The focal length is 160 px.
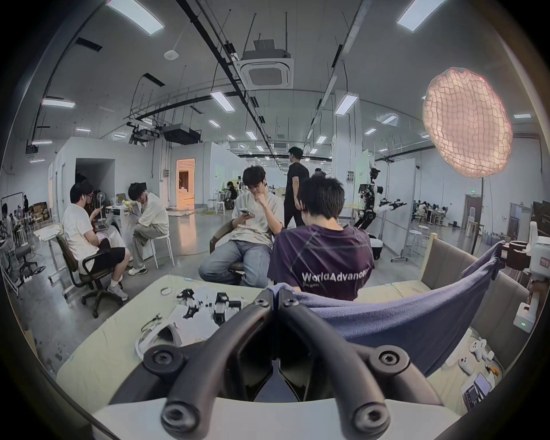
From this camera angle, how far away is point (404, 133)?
5327mm

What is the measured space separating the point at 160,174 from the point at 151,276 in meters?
6.055

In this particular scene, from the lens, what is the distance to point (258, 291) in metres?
0.926

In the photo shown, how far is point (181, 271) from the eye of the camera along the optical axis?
180.2cm

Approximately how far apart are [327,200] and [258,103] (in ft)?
23.123

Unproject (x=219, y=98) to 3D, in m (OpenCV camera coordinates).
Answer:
(-1.448, -3.131, 3.260)

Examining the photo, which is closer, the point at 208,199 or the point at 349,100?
the point at 349,100

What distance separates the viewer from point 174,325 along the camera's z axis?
479mm

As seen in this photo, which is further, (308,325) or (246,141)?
(246,141)

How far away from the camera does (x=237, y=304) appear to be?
2.485 feet

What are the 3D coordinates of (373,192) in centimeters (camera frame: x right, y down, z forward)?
(155.1, -43.4, 224.1)

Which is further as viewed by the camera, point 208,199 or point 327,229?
point 208,199

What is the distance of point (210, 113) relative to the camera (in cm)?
566.6

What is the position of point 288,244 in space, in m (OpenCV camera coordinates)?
(0.045, 0.082, 0.555)

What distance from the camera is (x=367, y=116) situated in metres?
5.157

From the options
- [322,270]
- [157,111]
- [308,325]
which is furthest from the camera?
[157,111]

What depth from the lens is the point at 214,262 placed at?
1.171m

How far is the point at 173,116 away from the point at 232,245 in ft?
22.625

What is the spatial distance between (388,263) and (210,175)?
262.51 inches

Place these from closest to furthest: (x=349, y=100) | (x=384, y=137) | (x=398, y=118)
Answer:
(x=349, y=100) < (x=398, y=118) < (x=384, y=137)

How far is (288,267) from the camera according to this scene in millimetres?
531

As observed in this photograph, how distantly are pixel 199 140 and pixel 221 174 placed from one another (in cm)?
185.7

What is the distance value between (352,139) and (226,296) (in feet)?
20.873
